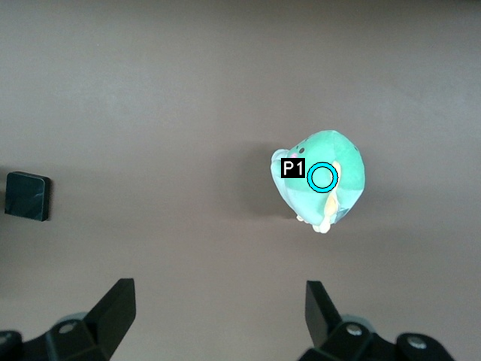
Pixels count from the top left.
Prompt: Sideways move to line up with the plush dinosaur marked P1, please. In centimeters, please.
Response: right: 10.8

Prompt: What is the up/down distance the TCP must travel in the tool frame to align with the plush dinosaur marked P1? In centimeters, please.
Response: up: 4.3

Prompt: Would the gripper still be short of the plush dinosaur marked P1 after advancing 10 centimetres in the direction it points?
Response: Yes

